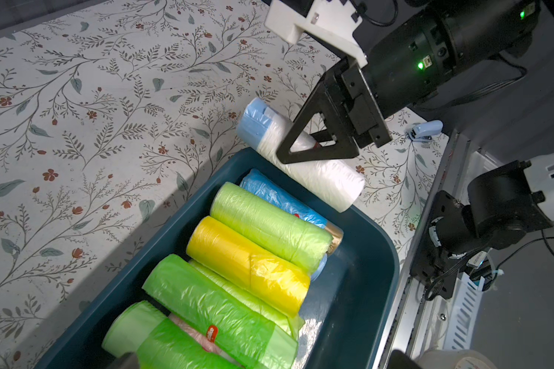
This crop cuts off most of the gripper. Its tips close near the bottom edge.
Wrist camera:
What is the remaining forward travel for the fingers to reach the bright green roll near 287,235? 16.9 centimetres in the pointing direction.
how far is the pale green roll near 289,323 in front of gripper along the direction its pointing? About 12.3 centimetres, forward only.
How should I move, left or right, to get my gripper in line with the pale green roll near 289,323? The answer is right.
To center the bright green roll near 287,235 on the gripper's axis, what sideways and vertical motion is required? It's 2.9 centimetres right and 4.5 centimetres down.
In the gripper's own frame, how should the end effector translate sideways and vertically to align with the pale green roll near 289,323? Shift 3.0 centimetres right and 11.7 centimetres down.
